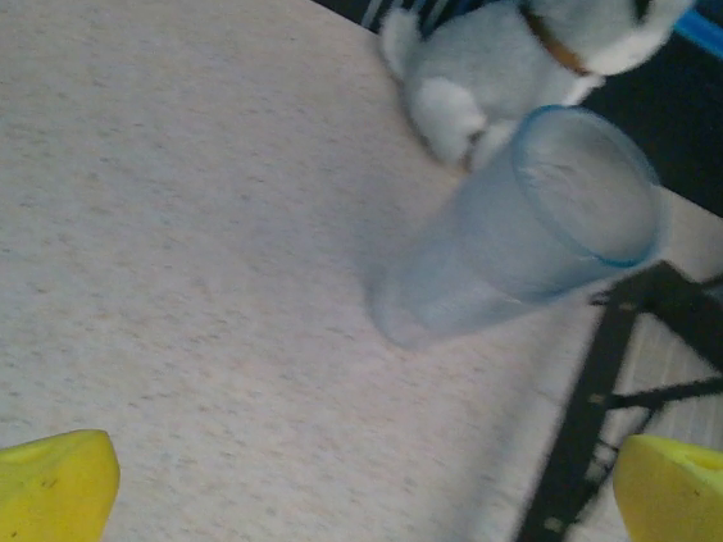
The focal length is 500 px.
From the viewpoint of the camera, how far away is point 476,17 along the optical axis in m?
0.410

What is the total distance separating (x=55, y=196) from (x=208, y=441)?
187mm

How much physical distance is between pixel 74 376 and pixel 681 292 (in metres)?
0.472

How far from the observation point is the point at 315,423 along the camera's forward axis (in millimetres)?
325

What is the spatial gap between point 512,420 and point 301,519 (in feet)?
0.581

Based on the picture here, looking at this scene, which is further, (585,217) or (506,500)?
(506,500)

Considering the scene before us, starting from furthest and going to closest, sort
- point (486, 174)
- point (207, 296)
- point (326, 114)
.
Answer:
point (326, 114) → point (207, 296) → point (486, 174)

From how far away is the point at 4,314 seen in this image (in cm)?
28.3

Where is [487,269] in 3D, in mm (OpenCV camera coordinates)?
(60, -1, 240)

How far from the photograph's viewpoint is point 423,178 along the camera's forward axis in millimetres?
451

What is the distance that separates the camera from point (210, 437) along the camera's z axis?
0.978 ft

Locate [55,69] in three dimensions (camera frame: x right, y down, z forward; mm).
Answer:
(-222, -146, 359)

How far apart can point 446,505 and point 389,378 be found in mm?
93

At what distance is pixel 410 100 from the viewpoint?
448 mm

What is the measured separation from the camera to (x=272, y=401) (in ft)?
1.051

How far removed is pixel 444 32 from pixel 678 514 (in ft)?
1.395

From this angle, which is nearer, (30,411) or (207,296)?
(30,411)

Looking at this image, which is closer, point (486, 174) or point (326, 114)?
point (486, 174)

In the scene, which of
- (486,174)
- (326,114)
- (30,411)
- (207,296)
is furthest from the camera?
(326,114)

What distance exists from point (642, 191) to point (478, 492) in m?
0.231

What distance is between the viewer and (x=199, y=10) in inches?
17.05

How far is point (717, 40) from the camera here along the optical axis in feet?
1.460

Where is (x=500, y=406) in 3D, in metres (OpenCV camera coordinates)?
(0.107, 0.105, 0.383)
